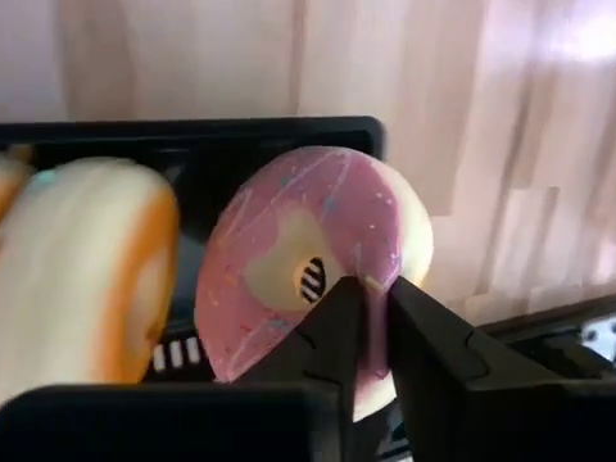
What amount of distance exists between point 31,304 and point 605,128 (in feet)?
1.049

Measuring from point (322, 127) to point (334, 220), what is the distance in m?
0.079

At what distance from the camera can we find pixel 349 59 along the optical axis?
189 mm

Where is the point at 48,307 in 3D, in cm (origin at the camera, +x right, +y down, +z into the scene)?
(-6.4, 1.9, 10.7)

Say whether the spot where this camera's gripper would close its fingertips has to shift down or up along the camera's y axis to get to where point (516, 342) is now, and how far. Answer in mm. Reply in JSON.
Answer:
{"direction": "down", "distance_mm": 53}

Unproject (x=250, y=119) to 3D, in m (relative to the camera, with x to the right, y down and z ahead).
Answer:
(-0.023, -0.045, 0.171)

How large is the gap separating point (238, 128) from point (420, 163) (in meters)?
0.105

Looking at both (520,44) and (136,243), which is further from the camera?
(520,44)

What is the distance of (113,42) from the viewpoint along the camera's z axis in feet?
0.516

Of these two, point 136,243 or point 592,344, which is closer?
point 136,243

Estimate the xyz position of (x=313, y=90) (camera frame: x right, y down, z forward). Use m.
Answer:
(0.003, -0.063, 0.189)

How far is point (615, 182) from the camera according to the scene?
0.283 metres

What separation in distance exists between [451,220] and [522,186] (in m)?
0.056

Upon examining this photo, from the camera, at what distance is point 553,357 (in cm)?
25.0

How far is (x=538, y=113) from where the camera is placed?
23.8 centimetres

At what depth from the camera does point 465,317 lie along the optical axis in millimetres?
279

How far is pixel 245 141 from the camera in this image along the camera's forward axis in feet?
0.559

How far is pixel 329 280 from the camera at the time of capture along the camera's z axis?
108 millimetres

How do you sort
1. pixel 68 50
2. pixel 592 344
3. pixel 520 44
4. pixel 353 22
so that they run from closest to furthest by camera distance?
pixel 68 50 → pixel 353 22 → pixel 520 44 → pixel 592 344

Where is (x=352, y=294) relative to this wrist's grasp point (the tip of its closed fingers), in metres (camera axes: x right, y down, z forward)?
(-0.009, -0.004, -0.016)

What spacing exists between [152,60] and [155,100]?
1.5 cm

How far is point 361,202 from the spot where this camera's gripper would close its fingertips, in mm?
27

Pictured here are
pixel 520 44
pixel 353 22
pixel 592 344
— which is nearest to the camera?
pixel 353 22

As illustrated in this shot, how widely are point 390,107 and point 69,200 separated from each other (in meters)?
0.149

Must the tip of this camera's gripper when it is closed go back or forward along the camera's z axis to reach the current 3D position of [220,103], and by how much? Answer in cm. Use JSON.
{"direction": "forward", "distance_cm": 6.9}

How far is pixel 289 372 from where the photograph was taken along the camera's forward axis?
61mm

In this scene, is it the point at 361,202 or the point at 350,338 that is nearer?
the point at 350,338
